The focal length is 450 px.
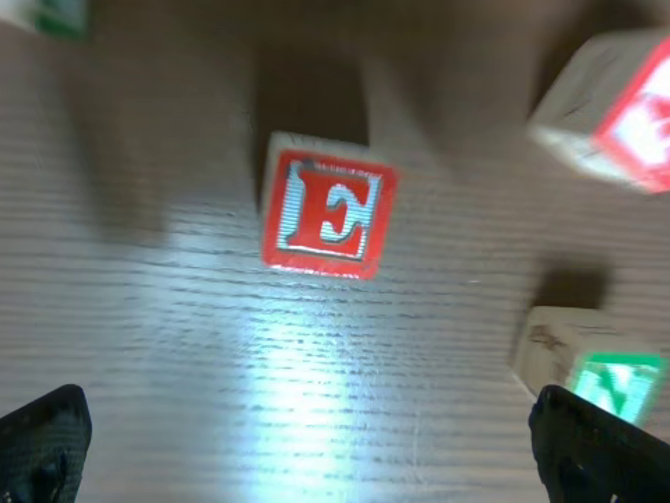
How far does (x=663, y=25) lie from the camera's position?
15.4cm

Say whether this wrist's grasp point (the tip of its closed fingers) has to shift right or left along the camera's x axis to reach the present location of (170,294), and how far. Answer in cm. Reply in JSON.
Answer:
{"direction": "left", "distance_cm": 5.0}

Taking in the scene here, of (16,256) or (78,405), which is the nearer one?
(78,405)

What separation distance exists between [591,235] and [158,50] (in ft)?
0.534

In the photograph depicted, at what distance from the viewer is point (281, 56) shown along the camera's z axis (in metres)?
0.136

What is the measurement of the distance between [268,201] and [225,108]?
3.9 cm

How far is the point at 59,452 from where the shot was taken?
0.278 ft

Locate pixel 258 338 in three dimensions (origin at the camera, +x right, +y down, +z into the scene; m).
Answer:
(-0.028, 0.032, 0.165)

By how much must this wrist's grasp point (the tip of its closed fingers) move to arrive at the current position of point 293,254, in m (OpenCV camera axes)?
(-0.005, -0.033, 0.030)

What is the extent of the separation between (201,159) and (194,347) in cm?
6.8

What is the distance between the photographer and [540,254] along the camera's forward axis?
0.173 metres

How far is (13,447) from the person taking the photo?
72 millimetres

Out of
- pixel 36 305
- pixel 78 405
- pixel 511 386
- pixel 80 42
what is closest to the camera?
pixel 78 405

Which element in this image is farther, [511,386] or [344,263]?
[511,386]

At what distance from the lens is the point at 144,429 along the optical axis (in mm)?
169

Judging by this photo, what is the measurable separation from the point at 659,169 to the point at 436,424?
0.122 m

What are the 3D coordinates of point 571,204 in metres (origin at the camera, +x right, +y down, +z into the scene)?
(0.085, -0.017, 0.169)

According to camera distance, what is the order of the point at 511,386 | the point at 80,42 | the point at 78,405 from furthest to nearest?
the point at 511,386 > the point at 80,42 > the point at 78,405

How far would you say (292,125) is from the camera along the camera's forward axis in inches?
5.64

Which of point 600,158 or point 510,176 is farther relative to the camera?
point 510,176

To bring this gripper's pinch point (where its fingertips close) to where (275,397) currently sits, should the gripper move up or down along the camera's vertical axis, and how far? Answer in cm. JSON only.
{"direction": "down", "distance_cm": 2.3}

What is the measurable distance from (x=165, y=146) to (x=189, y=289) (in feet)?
0.161

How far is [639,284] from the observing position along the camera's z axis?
18.5cm

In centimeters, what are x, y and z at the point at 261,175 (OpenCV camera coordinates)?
(-2.4, -2.5, 14.7)

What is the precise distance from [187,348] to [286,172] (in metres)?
0.083

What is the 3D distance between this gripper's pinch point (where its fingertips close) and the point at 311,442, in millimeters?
99

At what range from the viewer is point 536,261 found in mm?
174
